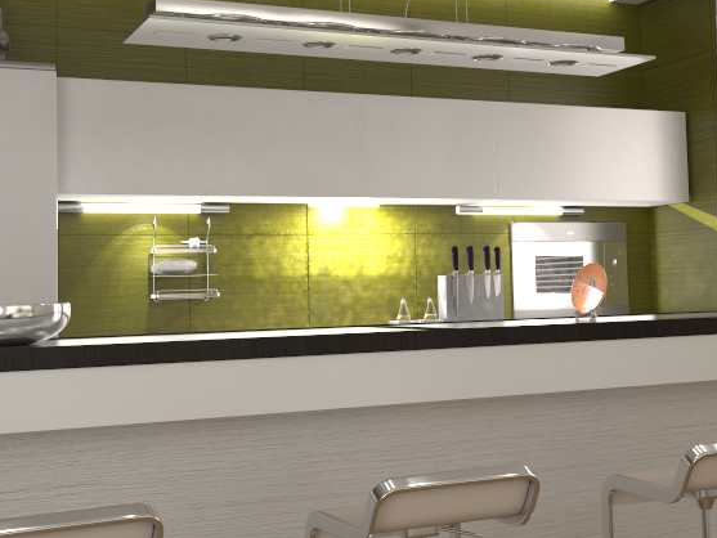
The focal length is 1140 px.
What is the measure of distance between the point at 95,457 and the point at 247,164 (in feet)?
5.84

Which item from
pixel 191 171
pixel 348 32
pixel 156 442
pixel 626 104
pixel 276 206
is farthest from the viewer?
pixel 626 104

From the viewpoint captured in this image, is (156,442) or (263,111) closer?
(156,442)

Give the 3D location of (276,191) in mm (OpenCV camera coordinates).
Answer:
(-326, -311, 4548)

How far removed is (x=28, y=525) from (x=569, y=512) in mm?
1940

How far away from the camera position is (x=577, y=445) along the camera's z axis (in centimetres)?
357

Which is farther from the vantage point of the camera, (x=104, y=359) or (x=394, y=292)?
(x=394, y=292)

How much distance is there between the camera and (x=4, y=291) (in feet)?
13.1

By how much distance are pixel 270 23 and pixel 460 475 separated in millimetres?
1529

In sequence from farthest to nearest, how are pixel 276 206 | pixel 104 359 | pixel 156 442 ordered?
pixel 276 206 → pixel 156 442 → pixel 104 359

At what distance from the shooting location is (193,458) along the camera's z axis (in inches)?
121

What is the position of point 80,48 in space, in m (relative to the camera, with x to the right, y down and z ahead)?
(-1.11, -0.89, 4.59)

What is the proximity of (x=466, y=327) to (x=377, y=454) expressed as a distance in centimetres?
45

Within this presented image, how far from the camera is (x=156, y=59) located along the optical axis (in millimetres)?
4709

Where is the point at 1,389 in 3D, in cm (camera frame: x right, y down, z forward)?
(-82, 28, 270)

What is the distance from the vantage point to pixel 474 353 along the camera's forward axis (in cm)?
320

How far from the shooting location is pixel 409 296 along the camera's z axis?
5.14 metres

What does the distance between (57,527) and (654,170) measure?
3.85 metres

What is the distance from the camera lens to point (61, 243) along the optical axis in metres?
4.54

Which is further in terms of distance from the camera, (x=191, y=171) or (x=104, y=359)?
(x=191, y=171)

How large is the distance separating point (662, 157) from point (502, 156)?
0.88m

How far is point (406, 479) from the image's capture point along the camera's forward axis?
2.40m

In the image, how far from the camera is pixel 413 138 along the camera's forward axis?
4.80m
